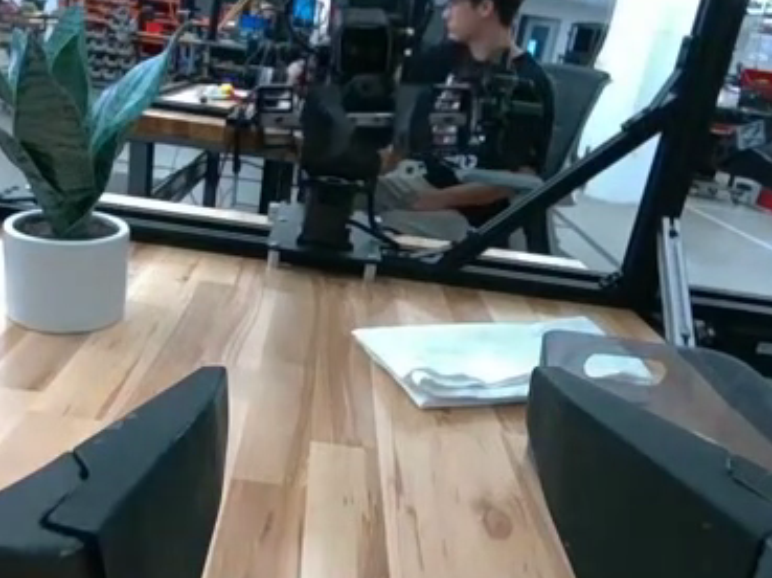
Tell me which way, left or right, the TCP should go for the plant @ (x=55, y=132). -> left
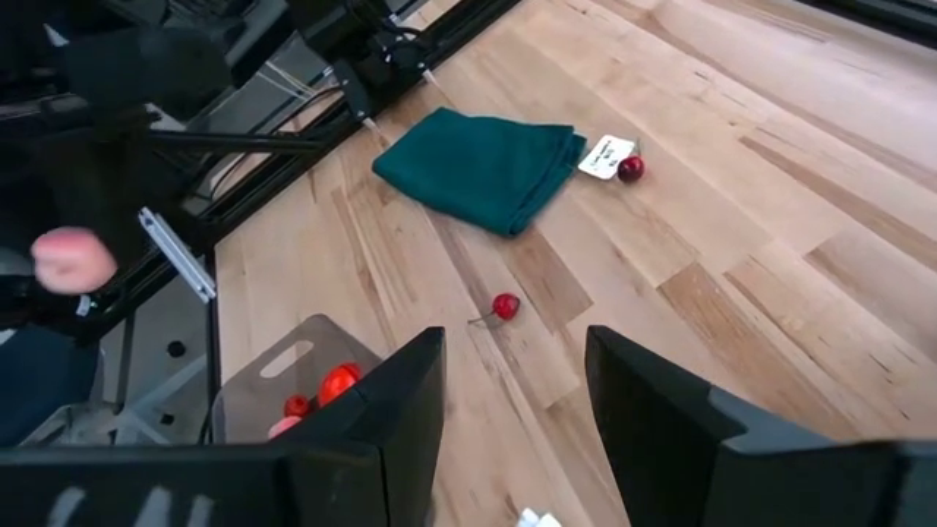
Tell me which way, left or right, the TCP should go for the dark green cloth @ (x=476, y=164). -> left
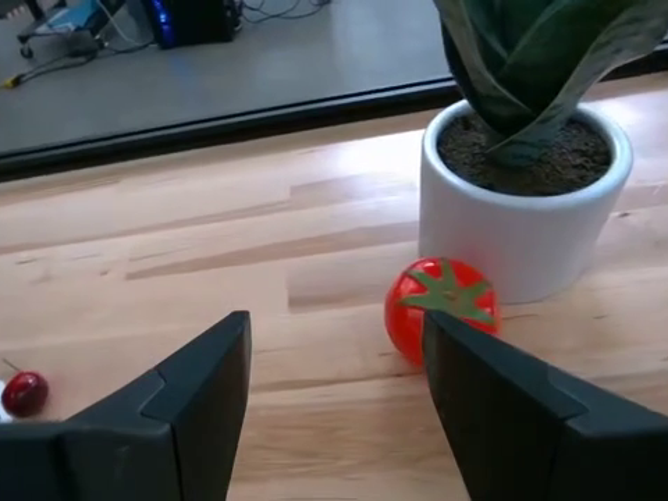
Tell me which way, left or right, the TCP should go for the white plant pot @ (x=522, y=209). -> right
